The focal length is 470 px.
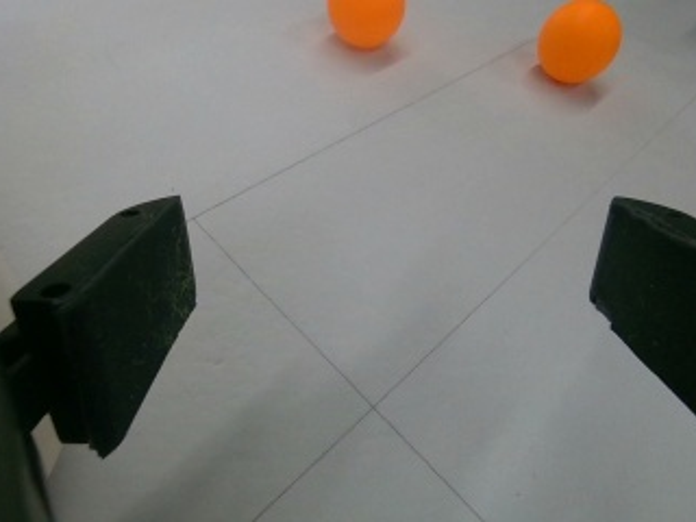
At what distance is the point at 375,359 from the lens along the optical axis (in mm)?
146

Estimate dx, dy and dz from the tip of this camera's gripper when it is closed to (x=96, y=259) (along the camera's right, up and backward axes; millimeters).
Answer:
(-46, -4, 36)

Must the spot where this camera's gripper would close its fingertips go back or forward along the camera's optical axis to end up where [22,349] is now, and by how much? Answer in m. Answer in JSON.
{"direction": "back", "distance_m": 0.040}

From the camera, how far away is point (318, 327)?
0.15 metres

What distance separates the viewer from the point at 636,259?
3.33 inches

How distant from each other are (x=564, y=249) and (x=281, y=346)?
0.378ft

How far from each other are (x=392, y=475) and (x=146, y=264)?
0.09 meters

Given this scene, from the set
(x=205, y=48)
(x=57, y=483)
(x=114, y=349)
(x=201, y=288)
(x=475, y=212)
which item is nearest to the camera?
(x=114, y=349)

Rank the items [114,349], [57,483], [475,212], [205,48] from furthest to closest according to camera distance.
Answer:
[205,48] → [475,212] → [57,483] → [114,349]

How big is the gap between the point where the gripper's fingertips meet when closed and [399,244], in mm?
68

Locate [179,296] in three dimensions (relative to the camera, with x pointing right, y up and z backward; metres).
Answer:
(-0.033, -0.007, -0.093)

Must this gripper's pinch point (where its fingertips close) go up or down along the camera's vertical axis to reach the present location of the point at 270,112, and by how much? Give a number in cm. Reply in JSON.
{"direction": "up", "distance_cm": 6.3}

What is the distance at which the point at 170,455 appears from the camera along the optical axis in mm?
124

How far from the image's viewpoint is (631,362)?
0.15 meters

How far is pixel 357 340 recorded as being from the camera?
0.15m

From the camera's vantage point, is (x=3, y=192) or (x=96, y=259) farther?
(x=3, y=192)

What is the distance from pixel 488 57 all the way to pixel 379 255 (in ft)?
0.53

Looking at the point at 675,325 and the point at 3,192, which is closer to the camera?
the point at 675,325

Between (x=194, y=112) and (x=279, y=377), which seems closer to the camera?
(x=279, y=377)

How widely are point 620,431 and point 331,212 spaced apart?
0.12m

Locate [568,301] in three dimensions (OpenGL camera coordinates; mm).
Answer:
(79, -14, -166)

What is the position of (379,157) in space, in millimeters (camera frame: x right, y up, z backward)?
(14, 44, -202)

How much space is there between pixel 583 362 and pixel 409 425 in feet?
0.21

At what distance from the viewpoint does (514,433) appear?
0.14 metres

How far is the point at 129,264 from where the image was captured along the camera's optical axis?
0.246 ft

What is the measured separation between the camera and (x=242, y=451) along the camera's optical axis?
0.413ft

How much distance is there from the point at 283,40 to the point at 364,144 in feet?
0.30
